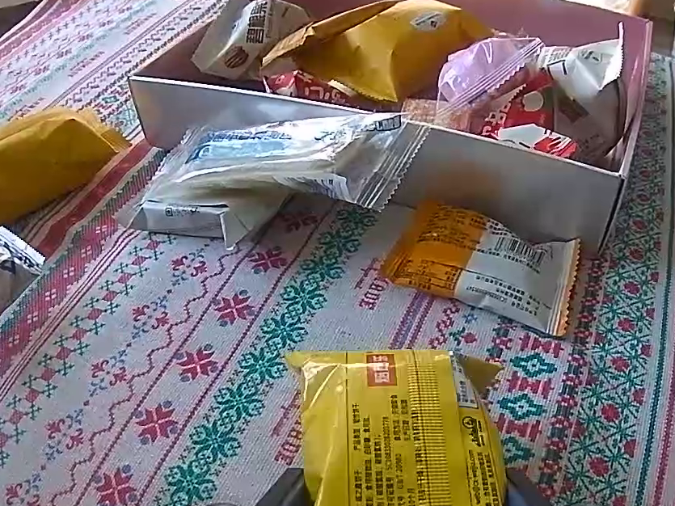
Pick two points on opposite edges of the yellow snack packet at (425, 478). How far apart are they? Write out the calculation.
Actual size ≈ 4.4 cm
Edge pixels: (305, 481), (506, 477)
Apparent size = √((506 - 305)² + (481 - 477)²) = 201 px
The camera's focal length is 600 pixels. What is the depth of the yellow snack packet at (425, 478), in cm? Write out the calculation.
Depth = focal length · actual size / apparent size = 600 · 4.4 / 201 = 13.1 cm
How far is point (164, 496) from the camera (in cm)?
18.4
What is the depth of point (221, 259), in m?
0.249
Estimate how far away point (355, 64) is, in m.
0.295
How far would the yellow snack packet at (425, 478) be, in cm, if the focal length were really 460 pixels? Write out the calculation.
Depth = focal length · actual size / apparent size = 460 · 4.4 / 201 = 10.1 cm
